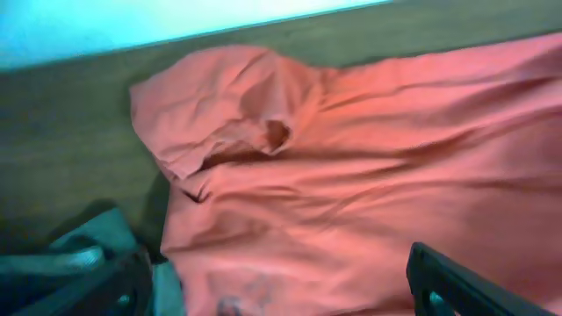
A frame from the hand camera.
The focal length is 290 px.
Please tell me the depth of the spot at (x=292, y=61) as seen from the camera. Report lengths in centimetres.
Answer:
29.5 cm
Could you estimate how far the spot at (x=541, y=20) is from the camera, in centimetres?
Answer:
31.6 cm
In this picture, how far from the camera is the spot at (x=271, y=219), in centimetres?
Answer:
28.3 cm
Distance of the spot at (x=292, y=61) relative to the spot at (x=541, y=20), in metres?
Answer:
0.284 m
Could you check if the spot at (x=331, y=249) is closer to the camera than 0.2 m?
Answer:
No
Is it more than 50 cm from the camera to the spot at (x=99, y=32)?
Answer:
No
